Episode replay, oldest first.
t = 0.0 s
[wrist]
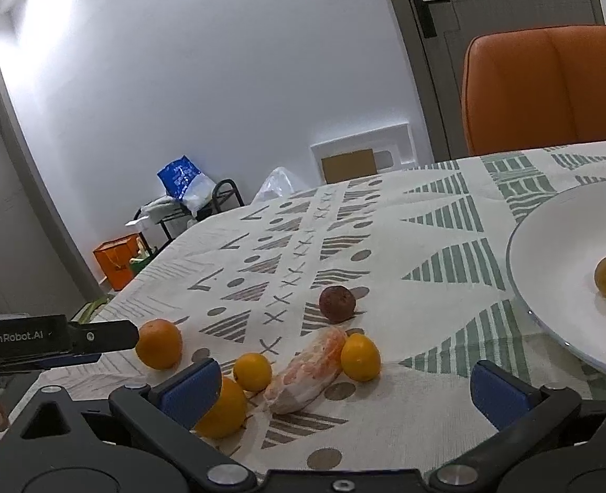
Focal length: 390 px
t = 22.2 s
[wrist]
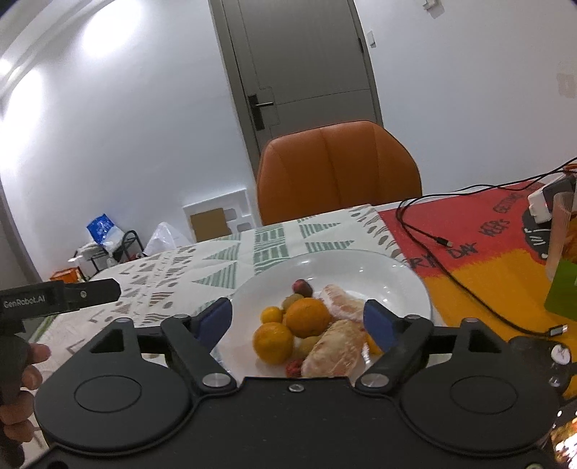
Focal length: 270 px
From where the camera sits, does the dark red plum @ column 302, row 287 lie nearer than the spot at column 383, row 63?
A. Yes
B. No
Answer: A
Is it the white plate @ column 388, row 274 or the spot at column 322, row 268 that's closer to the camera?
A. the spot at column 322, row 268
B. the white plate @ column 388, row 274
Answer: B
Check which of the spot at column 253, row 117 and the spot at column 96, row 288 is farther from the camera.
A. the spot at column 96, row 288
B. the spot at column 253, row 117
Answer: B
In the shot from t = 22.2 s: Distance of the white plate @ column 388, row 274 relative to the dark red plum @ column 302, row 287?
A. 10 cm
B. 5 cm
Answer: A
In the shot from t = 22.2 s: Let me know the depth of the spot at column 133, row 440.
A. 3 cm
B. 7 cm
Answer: A
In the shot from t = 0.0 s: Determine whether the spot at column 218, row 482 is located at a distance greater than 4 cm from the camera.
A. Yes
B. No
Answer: A
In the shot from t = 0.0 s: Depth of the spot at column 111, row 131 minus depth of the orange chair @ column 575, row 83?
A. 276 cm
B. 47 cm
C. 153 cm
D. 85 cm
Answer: C
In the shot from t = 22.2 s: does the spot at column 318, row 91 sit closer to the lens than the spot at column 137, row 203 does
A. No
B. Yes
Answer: B
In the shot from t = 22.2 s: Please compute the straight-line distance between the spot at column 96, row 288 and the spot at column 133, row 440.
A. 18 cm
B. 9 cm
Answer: A
